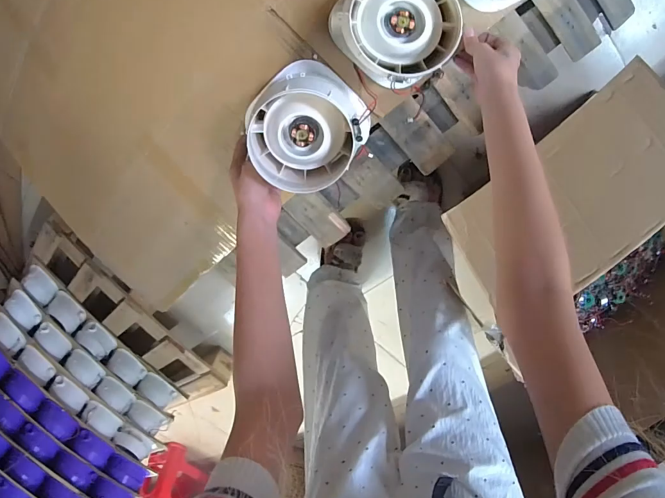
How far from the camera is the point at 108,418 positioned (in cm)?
107.9

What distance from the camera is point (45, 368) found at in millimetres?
999

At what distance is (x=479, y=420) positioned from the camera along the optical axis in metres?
0.463

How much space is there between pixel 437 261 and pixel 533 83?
391 mm

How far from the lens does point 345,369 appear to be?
25.29 inches

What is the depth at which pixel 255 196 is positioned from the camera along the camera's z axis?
0.454 m

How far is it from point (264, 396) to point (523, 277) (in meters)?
0.256

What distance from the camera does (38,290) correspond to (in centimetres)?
104.2

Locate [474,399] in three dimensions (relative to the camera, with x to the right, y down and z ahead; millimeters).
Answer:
(191, 209, 487)

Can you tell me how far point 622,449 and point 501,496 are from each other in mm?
304

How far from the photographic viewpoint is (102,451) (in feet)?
3.171

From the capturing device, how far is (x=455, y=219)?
0.574m

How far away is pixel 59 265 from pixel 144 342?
1.428 feet

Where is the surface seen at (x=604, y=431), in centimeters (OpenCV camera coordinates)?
(16.0, 11.5, 17.6)

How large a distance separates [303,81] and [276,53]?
80 millimetres

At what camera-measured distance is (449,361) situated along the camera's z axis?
52.4cm

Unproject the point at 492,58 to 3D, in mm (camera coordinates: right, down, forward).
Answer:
(174, -202, 364)
